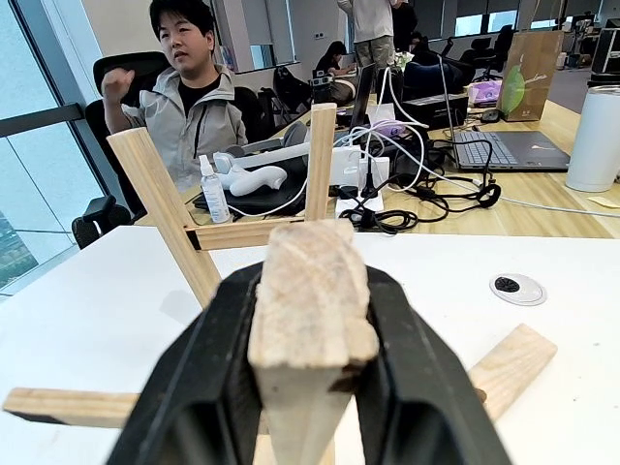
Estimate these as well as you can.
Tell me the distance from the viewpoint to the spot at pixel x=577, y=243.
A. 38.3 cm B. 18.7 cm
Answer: A. 38.3 cm
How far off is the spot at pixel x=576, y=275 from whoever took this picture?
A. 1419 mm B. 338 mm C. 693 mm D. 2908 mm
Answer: B. 338 mm
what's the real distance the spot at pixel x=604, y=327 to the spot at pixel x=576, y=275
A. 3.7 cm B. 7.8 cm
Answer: B. 7.8 cm
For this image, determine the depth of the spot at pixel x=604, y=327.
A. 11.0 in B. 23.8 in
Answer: A. 11.0 in
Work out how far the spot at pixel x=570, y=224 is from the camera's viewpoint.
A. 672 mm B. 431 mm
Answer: B. 431 mm
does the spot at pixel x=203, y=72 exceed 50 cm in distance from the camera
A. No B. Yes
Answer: B. Yes
